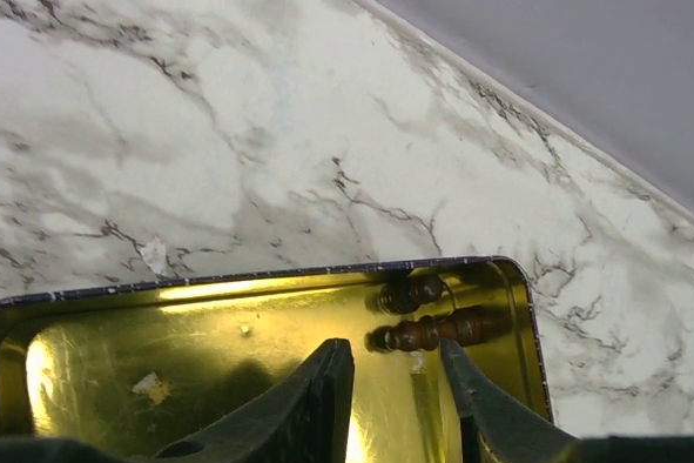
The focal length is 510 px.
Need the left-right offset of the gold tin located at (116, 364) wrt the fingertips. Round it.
Left by 9 cm.

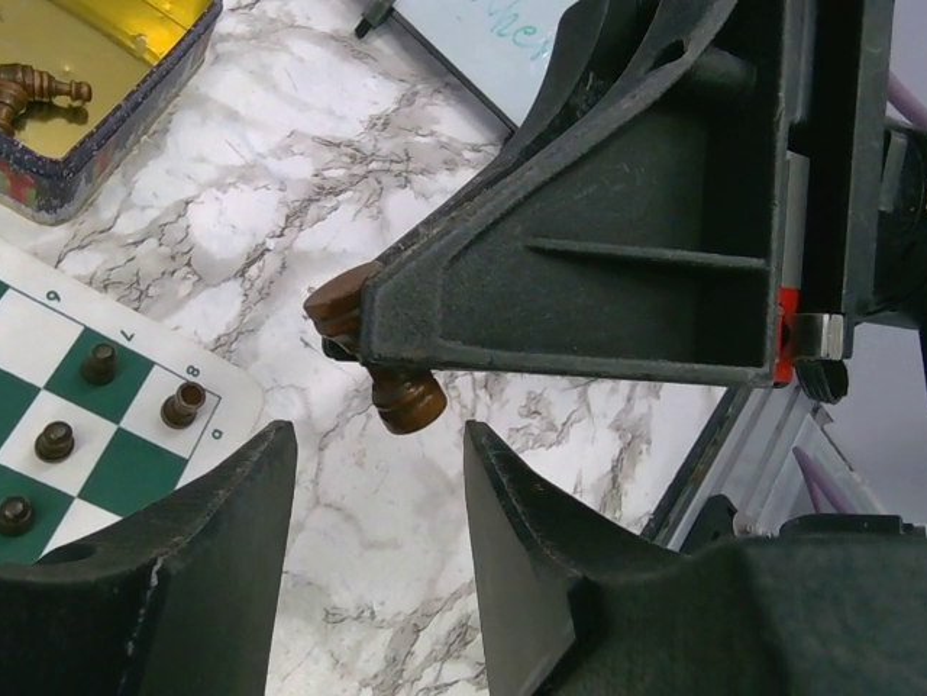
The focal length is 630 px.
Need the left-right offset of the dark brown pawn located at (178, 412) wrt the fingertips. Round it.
Left by 10 cm.

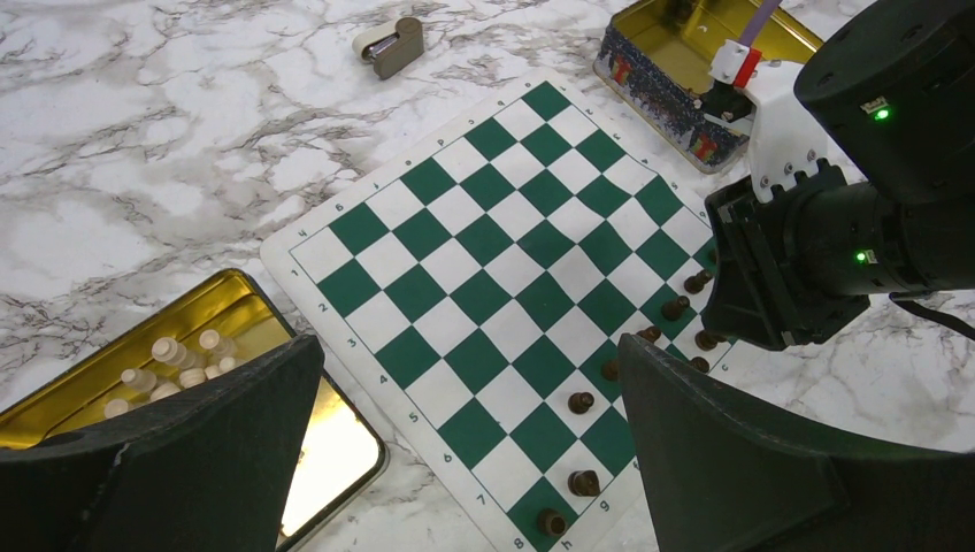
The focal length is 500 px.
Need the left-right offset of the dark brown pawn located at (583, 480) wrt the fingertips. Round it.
Right by 7 cm.

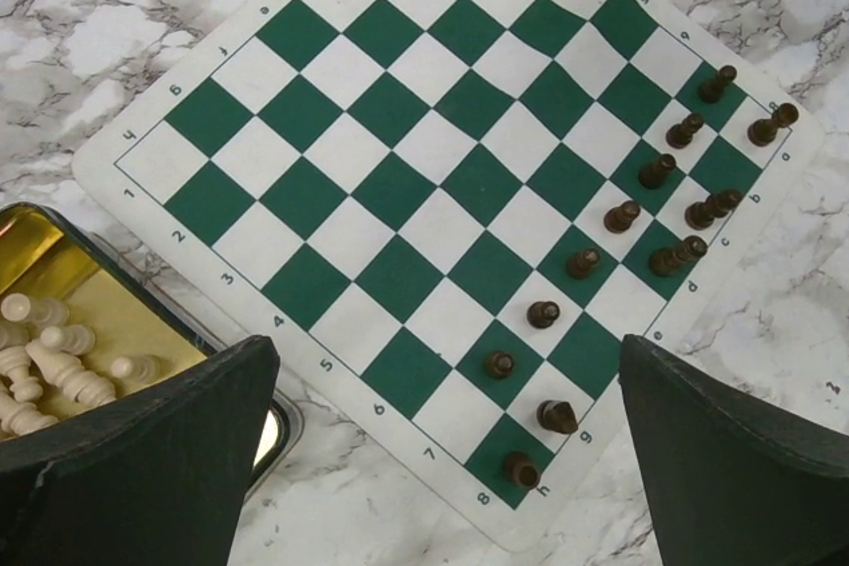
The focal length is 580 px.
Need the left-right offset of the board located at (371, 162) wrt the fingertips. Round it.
Left by 5 cm.

